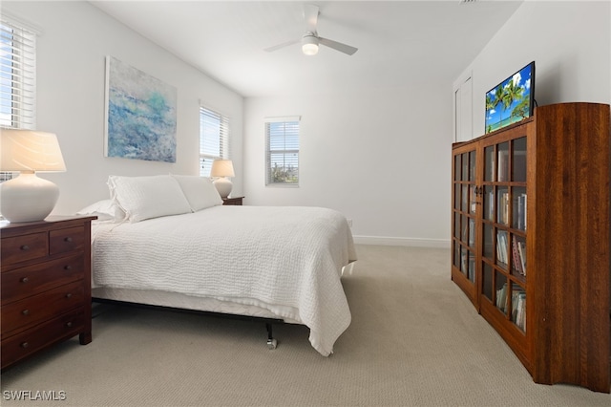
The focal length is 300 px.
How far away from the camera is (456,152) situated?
296 cm

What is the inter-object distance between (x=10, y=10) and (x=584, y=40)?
146 inches

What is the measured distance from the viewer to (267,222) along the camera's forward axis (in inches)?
85.9

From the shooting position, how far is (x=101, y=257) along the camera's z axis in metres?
2.04

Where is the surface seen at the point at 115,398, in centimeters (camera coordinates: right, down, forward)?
(-87, 89, 138)

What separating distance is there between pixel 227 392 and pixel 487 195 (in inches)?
82.4

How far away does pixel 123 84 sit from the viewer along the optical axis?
2.89 m

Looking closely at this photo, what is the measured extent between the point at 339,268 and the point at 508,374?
3.74 ft

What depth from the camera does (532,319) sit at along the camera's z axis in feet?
5.03

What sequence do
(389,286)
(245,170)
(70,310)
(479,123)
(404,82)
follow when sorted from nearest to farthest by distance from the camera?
(70,310)
(389,286)
(479,123)
(404,82)
(245,170)

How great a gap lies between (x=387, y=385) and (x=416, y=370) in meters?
0.23

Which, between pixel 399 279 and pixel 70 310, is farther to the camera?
pixel 399 279

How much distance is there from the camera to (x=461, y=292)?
9.11 ft

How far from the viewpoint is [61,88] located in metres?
2.36

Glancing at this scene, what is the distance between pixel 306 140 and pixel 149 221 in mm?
3443

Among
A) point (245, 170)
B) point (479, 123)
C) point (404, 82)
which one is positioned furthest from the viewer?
point (245, 170)

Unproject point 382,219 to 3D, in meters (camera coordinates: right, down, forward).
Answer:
(1.27, 0.26, 5.00)

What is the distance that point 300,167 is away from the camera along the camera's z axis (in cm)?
534

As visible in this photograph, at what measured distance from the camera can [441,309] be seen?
7.98 ft

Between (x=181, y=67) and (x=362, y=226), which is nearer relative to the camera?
(x=181, y=67)

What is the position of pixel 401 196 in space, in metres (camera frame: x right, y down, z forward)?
(1.56, -0.12, 4.92)

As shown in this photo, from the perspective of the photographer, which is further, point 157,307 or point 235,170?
point 235,170

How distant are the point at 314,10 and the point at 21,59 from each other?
223 cm
